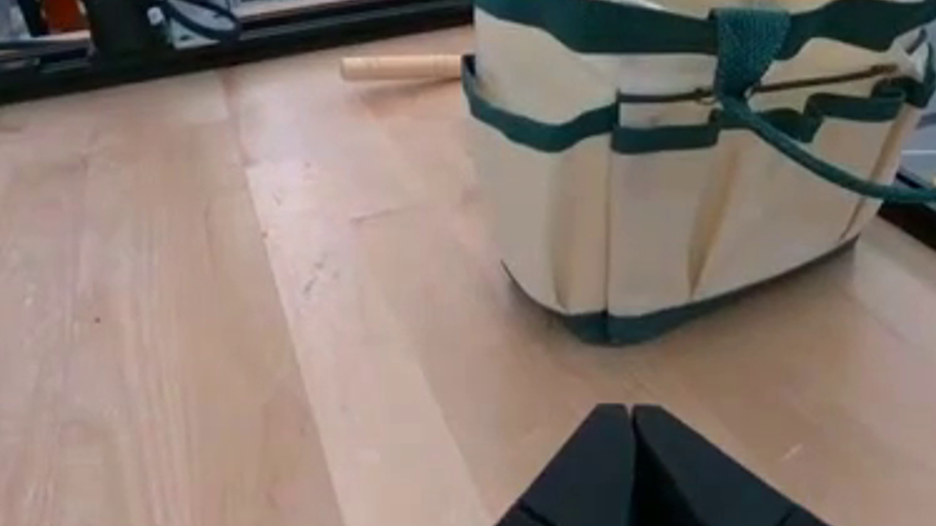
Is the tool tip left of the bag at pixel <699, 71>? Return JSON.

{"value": true}

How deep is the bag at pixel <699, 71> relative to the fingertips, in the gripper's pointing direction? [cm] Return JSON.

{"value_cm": 17.2}

